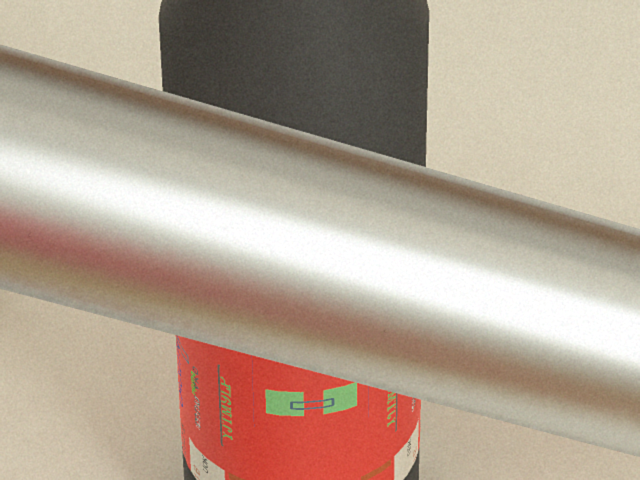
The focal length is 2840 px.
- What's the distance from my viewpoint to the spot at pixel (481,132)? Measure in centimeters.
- 124.6cm.
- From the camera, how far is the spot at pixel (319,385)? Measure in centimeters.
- 97.2cm.
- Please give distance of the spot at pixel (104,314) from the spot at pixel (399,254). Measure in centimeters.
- 6.3cm.
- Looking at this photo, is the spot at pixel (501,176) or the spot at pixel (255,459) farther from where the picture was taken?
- The spot at pixel (501,176).
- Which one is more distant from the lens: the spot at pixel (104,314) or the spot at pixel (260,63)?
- The spot at pixel (260,63).
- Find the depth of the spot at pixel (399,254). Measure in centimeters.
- 58.5cm.
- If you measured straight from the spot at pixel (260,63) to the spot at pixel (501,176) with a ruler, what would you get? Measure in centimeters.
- 34.9cm.
